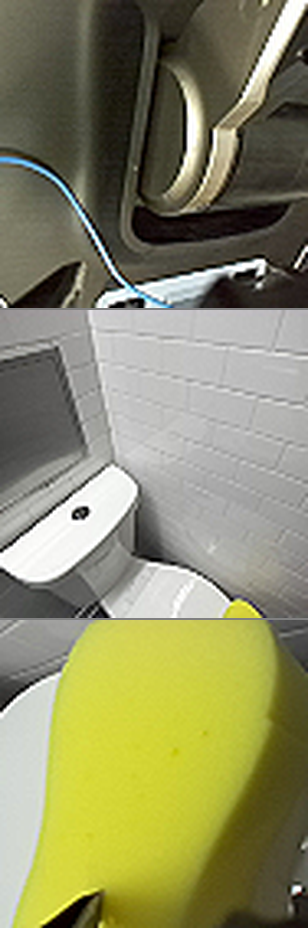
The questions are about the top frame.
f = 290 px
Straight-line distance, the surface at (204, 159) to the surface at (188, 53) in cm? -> 7.1
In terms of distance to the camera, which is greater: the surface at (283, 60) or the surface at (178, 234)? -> surface at (178, 234)
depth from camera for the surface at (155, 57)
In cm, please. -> 20.7
